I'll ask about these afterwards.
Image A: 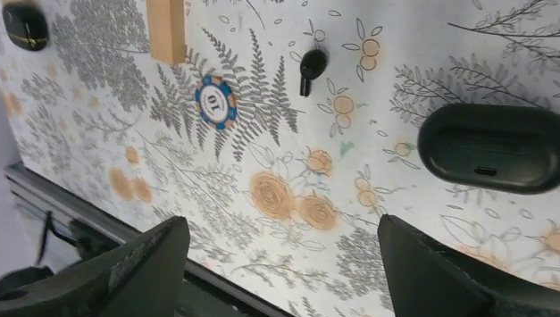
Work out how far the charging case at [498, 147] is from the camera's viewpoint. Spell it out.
Seventeen centimetres
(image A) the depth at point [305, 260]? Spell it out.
Thirty centimetres
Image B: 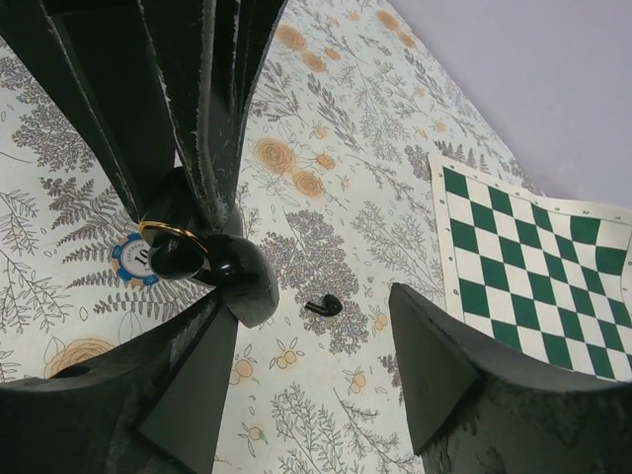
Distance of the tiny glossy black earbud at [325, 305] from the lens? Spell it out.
Thirty-five centimetres
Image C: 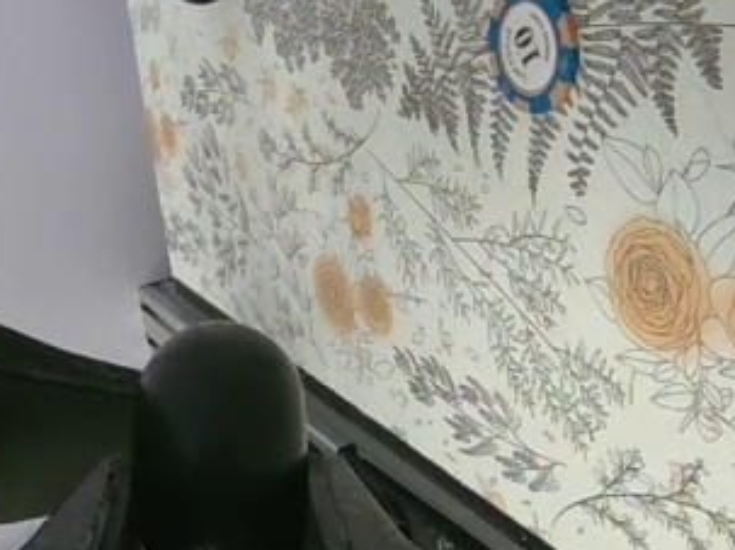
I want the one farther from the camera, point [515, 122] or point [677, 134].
Point [515, 122]
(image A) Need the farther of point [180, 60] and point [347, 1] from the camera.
Point [180, 60]
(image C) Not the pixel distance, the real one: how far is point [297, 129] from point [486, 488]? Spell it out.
Nineteen centimetres
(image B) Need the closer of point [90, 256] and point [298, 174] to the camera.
Point [90, 256]
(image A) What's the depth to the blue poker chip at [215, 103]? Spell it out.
Twenty-nine centimetres
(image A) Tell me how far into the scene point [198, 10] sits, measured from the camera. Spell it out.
Twenty-seven centimetres
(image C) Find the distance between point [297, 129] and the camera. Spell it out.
Forty-nine centimetres
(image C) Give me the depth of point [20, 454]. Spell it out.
Eighteen centimetres
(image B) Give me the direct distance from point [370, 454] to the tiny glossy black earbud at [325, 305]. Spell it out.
Twelve centimetres
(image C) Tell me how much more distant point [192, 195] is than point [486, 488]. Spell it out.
Twenty-three centimetres
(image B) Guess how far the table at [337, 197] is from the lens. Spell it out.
Forty-one centimetres
